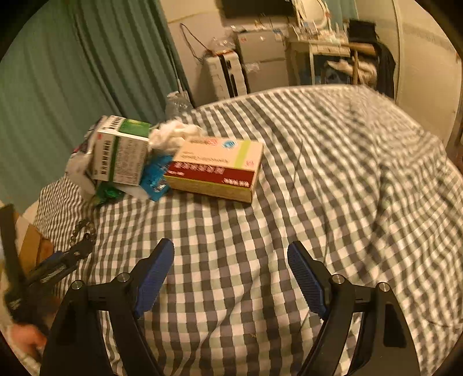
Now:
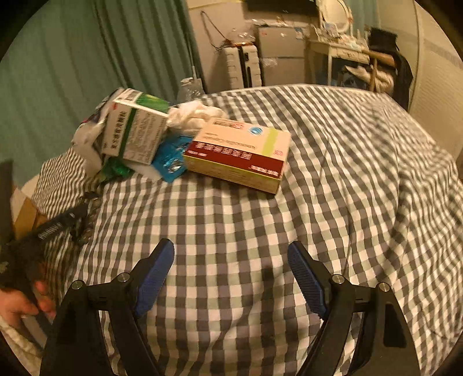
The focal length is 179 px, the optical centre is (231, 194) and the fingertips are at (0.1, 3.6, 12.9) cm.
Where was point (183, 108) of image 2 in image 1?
[163, 128]
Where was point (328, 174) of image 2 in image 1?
[302, 177]
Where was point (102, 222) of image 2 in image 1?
[101, 242]
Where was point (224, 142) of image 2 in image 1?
[199, 159]
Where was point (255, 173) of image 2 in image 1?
[228, 186]
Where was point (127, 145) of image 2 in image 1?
[115, 169]
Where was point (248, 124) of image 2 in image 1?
[222, 139]
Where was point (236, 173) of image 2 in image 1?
[212, 187]
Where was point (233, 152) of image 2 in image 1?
[208, 168]
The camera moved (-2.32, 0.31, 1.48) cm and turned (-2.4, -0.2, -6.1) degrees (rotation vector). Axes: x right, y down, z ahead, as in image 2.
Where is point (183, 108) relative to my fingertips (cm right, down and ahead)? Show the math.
Same point in image 1: (163, 128)
Lens distortion: too large to triangulate
Depth ≈ 23.0 cm
Right of the camera ≈ -6.9 cm
Down from the camera ≈ -12.4 cm
Offset = (right, down, depth) - fingertips = (-6.9, -12.4, 23.0) - (0.1, 3.6, 12.9) = (-7.0, -16.0, 10.1) cm
Between the fingers? no
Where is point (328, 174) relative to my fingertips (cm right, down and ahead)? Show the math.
Same point in image 1: (302, 177)
Lens distortion: too large to triangulate
Depth ≈ 17.5 cm
Right of the camera ≈ 10.7 cm
Down from the camera ≈ -2.1 cm
Offset = (right, down, depth) - fingertips = (10.7, -2.1, 17.5) - (0.1, 3.6, 12.9) = (10.6, -5.7, 4.6) cm
Between the fingers? no
